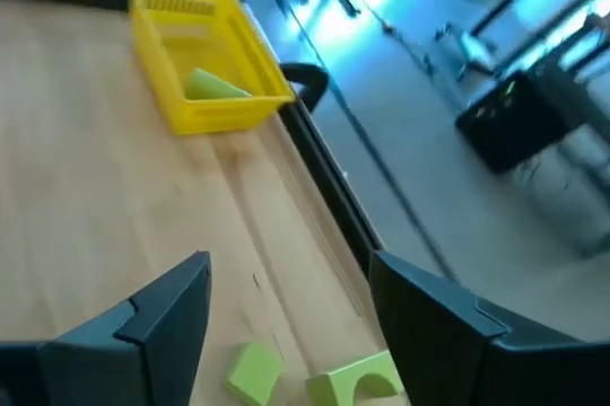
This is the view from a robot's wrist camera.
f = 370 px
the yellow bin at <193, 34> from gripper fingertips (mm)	358
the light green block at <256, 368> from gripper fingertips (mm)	159
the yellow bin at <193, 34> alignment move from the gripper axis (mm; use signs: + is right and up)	(-83, 89)
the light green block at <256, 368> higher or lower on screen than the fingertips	lower
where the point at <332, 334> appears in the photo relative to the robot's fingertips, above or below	below
